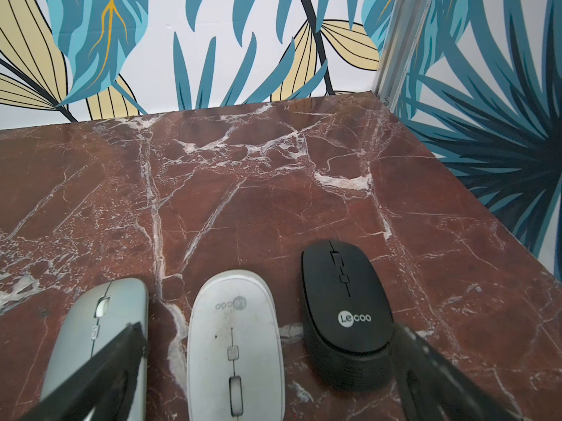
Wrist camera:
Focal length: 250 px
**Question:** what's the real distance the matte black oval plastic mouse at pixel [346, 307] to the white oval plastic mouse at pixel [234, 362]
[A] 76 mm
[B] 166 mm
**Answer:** [A] 76 mm

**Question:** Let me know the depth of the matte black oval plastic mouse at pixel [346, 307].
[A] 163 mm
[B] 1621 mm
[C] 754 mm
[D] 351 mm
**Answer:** [A] 163 mm

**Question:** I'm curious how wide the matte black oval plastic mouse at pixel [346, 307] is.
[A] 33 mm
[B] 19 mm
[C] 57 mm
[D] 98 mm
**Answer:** [C] 57 mm

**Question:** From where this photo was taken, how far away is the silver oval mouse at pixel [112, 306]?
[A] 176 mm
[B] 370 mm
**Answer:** [A] 176 mm

